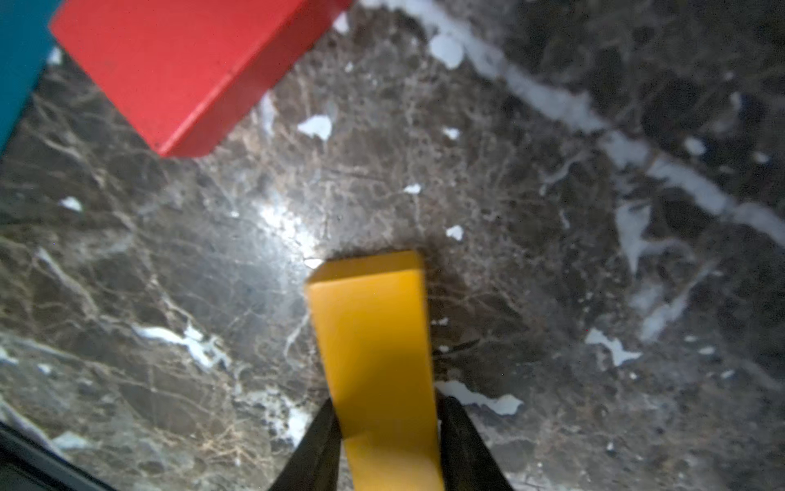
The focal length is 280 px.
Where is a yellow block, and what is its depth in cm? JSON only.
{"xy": [366, 293], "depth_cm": 6.9}
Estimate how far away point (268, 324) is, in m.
0.089
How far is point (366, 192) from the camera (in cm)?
7.5
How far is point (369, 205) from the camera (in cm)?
7.6
